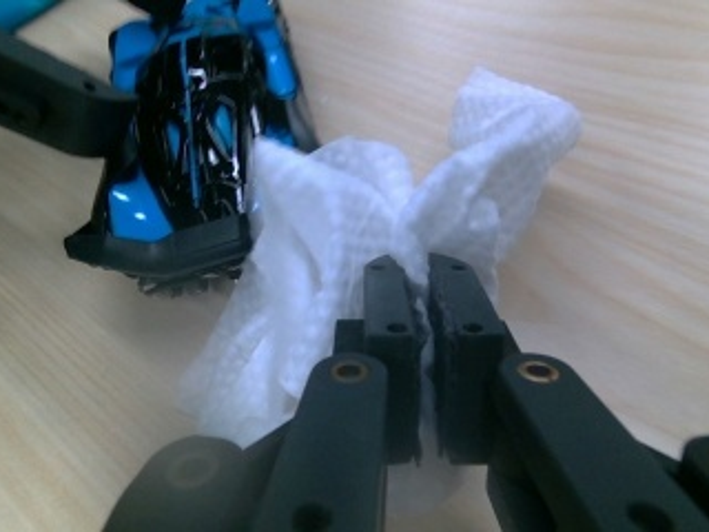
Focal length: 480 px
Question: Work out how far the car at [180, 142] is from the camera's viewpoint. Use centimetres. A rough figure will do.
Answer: 13 centimetres

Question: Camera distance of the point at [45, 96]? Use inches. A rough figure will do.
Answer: 5 inches

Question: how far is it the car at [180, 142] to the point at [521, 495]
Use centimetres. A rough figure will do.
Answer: 12 centimetres

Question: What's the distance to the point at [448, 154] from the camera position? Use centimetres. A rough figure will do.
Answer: 16 centimetres

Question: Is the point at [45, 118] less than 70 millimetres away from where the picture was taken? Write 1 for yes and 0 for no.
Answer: 0

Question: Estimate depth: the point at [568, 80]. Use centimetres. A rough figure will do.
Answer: 17 centimetres

